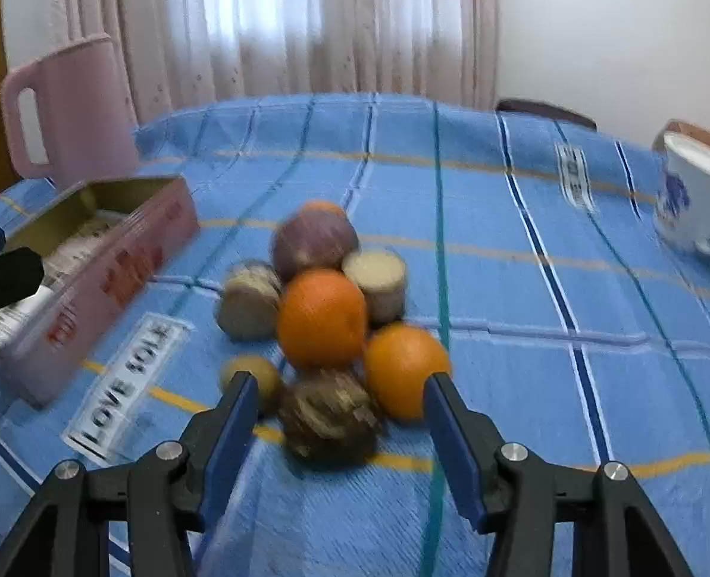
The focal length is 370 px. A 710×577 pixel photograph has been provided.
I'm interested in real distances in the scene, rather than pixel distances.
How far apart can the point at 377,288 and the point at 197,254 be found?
0.147m

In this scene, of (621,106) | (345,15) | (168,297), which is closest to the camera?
(168,297)

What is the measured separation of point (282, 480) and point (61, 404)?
5.21 inches

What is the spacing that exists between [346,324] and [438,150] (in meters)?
0.293

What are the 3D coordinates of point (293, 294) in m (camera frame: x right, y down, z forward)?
(-0.027, 0.002, 0.156)

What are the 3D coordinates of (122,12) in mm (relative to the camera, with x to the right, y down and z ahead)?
(-658, -797, 659)

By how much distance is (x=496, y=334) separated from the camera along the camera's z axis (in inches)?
7.21

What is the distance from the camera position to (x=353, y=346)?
0.491ft

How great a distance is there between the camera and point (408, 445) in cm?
13.7

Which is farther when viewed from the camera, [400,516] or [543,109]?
[543,109]

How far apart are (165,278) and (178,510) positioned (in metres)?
0.202

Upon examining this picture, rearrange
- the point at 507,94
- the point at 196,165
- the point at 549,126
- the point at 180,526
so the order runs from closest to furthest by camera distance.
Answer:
the point at 180,526, the point at 549,126, the point at 196,165, the point at 507,94

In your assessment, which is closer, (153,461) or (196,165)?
(153,461)

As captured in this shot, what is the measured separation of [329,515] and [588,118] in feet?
7.573

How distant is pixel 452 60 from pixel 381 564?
7.230 ft

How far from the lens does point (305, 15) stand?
42.78 inches

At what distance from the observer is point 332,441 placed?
0.400 feet

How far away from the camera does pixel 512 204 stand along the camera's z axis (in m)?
0.304

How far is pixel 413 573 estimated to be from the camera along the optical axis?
0.095 metres

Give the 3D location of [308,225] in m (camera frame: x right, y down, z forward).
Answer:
(-0.025, -0.034, 0.191)

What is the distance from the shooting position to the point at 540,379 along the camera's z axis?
0.518ft

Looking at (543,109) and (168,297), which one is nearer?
(168,297)

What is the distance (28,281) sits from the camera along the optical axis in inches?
3.57
